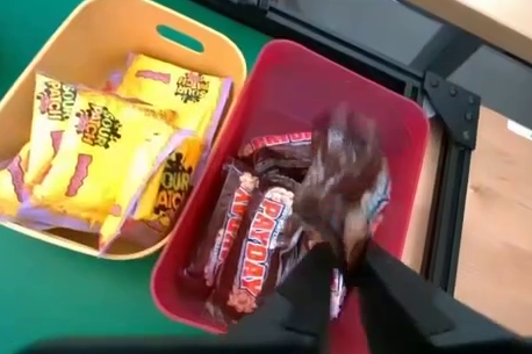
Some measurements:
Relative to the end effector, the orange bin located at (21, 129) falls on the left.
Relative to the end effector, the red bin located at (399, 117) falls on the right.
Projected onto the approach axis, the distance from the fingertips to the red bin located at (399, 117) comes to 187 millimeters.
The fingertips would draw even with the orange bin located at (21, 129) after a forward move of 104 millimeters.
